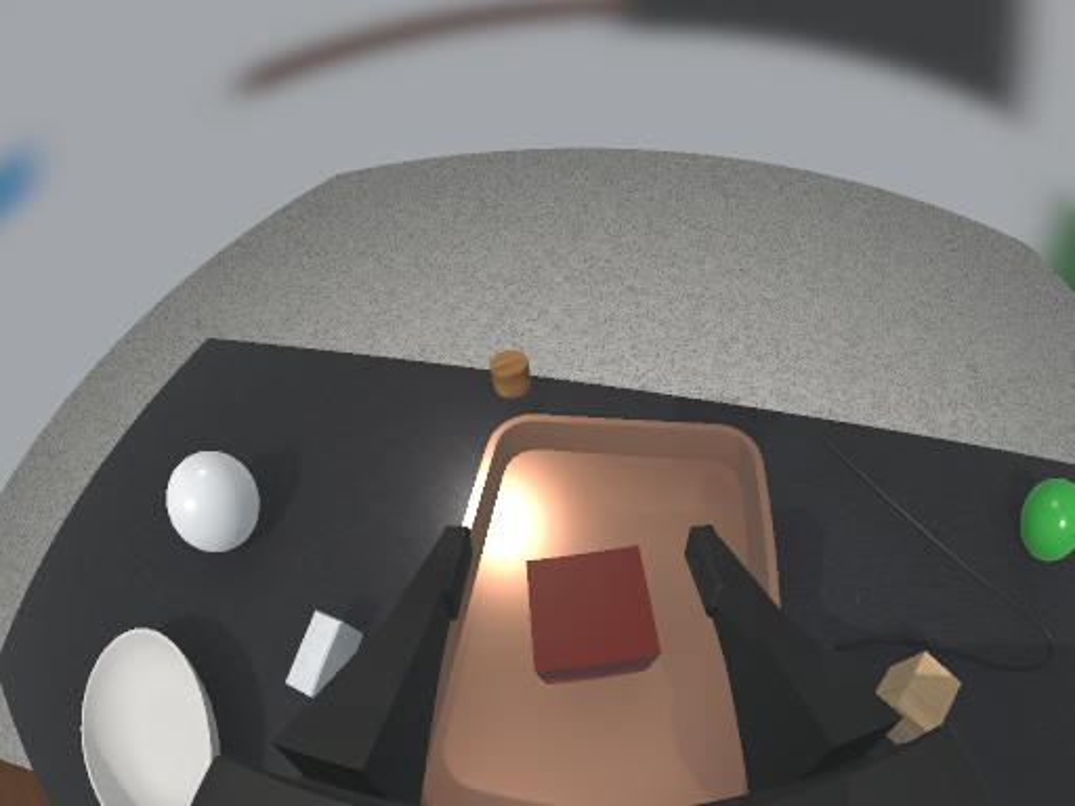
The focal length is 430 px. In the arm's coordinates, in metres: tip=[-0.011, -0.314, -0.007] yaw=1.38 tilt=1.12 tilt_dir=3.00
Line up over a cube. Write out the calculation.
Cube: pixel (591, 616)
Spot straight below the gripper: (583, 587)
Error right in the image ≈ 0.002 m
Error up in the image ≈ -0.012 m
Image right, in the arm's axes = (cos(yaw), sin(yaw)) = (cos(1.38), sin(1.38)) = (0.190, 0.982)
Image up, in the arm's axes = (-sin(yaw), cos(yaw)) = (-0.982, 0.190)
Move = error right · image right + error up · image up = 0.002 · (0.190, 0.982) + (-0.012) · (-0.982, 0.190) = (0.012, 0.000) m
Target = tip + move = (-0.011, -0.314) + (0.012, 0.000) = (0.001, -0.314) m
Length of the move = √(0.012² + 0.000²) = 0.012 m
Already lined up (within 0.02 m)? 0.012 < 0.02, so yes
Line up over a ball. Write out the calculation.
Ball: pixel (213, 500)
Spot straight below the gripper: (583, 587)
Error right in the image ≈ -0.209 m
Error up in the image ≈ 0.034 m
Image right, in the arm's axes = (cos(yaw), sin(yaw)) = (cos(1.38), sin(1.38)) = (0.190, 0.982)
Image up, in the arm's axes = (-sin(yaw), cos(yaw)) = (-0.982, 0.190)
Move = error right · image right + error up · image up = -0.209 · (0.190, 0.982) + 0.034 · (-0.982, 0.190) = (-0.073, -0.199) m
Target = tip + move = (-0.011, -0.314) + (-0.073, -0.199) = (-0.084, -0.513) m
Length of the move = √((-0.073)² + (-0.199)²) = 0.212 m
Already lined up (within 0.02 m)? 0.212 ≥ 0.02, so no
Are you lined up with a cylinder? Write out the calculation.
Cylinder: pixel (511, 374)
Spot straight below the gripper: (583, 587)
Error right in the image ≈ -0.043 m
Error up in the image ≈ 0.156 m
Image right, in the arm's axes = (cos(yaw), sin(yaw)) = (cos(1.38), sin(1.38)) = (0.190, 0.982)
Image up, in the arm's axes = (-sin(yaw), cos(yaw)) = (-0.982, 0.190)
Move = error right · image right + error up · image up = -0.043 · (0.190, 0.982) + 0.156 · (-0.982, 0.190) = (-0.161, -0.013) m
Target = tip + move = (-0.011, -0.314) + (-0.161, -0.013) = (-0.172, -0.327) m
Length of the move = √((-0.161)² + (-0.013)²) = 0.162 m
Lined up (within 0.02 m)? 0.162 ≥ 0.02, so no
